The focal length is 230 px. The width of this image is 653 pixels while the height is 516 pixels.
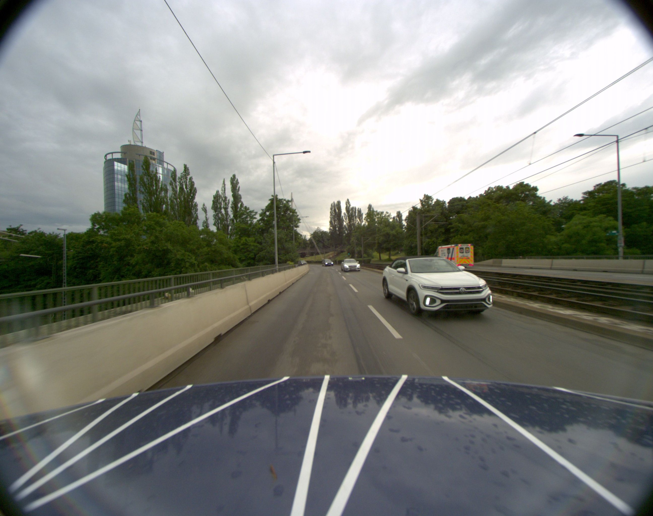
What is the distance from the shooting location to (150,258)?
2665 centimetres

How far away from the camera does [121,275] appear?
2823cm

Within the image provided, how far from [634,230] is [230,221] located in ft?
280

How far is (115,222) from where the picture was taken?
31217 millimetres

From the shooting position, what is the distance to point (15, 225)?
67.2 m

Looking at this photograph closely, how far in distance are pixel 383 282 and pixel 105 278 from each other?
113 ft

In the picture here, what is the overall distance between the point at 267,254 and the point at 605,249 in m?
42.6

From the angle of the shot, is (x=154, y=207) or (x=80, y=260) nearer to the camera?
(x=80, y=260)

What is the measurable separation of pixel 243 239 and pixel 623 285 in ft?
157

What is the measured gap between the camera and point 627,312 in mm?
6217

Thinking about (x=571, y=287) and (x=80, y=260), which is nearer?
(x=571, y=287)

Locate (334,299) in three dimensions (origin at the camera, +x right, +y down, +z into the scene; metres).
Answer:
(0.28, 1.56, 9.10)

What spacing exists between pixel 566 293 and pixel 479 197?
165 feet

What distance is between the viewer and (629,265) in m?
15.6

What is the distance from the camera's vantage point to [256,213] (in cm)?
5018

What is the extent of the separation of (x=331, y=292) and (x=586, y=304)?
8713 mm

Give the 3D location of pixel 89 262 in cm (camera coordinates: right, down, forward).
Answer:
(-3194, 33, 3074)

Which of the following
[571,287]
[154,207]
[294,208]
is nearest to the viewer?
[571,287]

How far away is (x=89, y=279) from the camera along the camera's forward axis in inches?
1180

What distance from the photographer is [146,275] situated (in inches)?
1039

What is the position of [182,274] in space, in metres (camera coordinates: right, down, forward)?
(-16.19, 1.55, 25.53)

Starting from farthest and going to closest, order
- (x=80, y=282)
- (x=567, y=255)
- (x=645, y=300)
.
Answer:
(x=80, y=282), (x=567, y=255), (x=645, y=300)
